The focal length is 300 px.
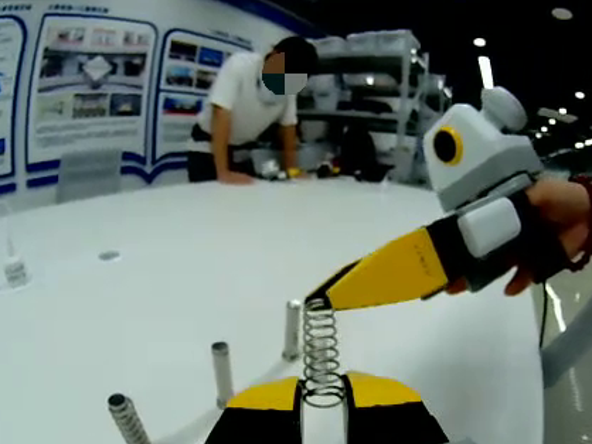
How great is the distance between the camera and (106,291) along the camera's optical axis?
32.8 centimetres

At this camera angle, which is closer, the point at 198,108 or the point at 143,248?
the point at 143,248

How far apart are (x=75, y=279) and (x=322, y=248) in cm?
42.3

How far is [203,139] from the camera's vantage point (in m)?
1.474

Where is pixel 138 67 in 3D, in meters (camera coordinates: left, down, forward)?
(1.190, -1.162, 1.803)

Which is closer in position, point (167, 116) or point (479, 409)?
point (479, 409)

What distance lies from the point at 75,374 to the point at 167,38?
8.158ft

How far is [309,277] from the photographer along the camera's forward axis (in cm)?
42.5

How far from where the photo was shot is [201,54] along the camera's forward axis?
86.50 inches

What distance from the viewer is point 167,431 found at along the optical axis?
0.157 m

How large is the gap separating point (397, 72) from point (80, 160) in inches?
106.22

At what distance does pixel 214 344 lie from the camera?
0.598ft

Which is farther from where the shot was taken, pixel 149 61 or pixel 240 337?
pixel 149 61

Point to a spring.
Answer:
(319, 345)

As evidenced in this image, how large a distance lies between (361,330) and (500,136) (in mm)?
237

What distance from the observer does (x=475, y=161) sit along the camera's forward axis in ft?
0.539

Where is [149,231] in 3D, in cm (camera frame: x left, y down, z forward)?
(30.6, 1.6, 57.4)

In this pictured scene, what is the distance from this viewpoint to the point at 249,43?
2.551 metres
